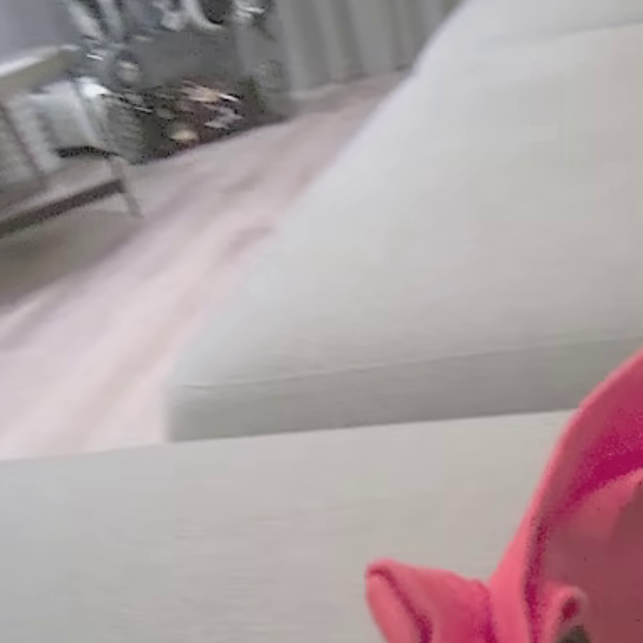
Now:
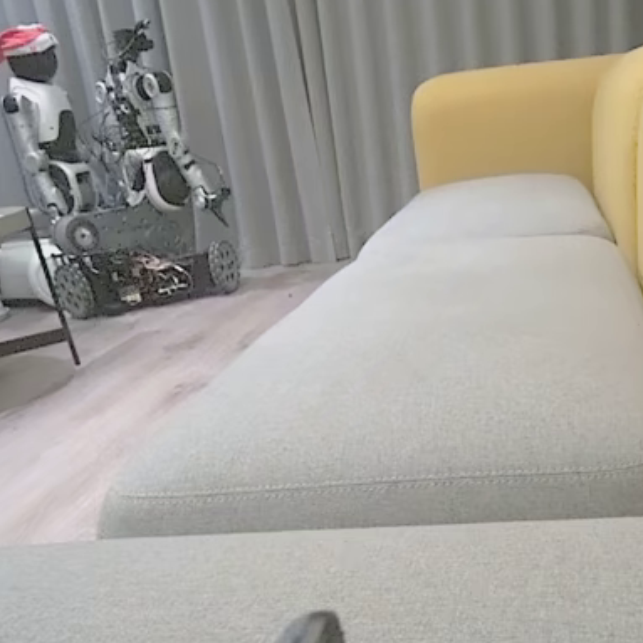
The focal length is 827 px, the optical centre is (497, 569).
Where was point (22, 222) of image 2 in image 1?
[61, 63]
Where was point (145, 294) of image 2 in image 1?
[197, 130]
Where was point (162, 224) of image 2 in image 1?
[205, 47]
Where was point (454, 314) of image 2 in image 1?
[529, 138]
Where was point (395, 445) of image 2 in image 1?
[472, 311]
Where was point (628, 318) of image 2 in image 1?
out of view
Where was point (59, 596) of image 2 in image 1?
[123, 525]
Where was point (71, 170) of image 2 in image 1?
out of view
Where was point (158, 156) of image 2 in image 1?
out of view
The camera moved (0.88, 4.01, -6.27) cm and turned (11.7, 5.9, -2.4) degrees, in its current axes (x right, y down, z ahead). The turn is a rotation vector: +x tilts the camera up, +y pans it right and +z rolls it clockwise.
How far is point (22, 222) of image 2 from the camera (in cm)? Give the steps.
In image 1: (61, 63)
Lens distortion: too large to triangulate
Depth ≈ 217.9 cm
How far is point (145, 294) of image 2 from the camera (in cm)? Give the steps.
In image 1: (197, 130)
Lens distortion: small
Corrected for the turn = (197, 130) rotated by (-11.7, -5.9, 2.4) degrees = (141, 302)
Shift in y = 302 - 294 = 8 px, too small to triangulate
Depth ≈ 320.3 cm
